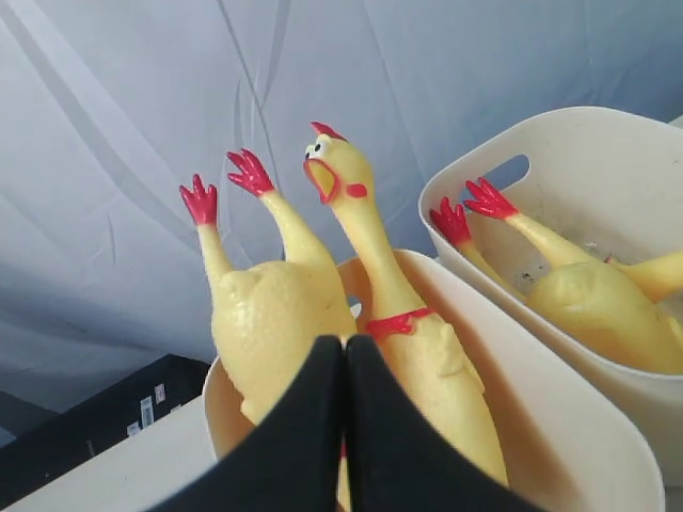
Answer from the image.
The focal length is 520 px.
What's the 3D distance pixel [21, 47] to the feet-up chicken at [280, 314]?
Answer:
0.347 m.
Please tell me whether the dark box at [97, 428] or pixel [70, 228] is farther from the camera.
Answer:
The dark box at [97, 428].
Report the depth difference of pixel [21, 47] with respect to pixel [681, 373].
Answer:
0.131 m.
Tell me whether the feet-up chicken at [280, 314] is closer to the camera than pixel [131, 432].
Answer:
Yes.
